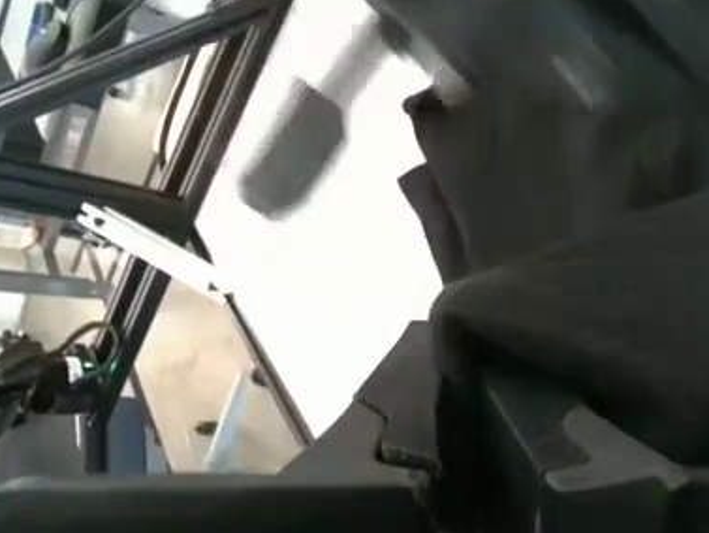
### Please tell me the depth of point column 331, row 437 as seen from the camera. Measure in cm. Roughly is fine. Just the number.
7

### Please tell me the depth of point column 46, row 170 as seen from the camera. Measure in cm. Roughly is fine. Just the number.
56

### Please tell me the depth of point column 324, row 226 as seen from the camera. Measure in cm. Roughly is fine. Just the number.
48

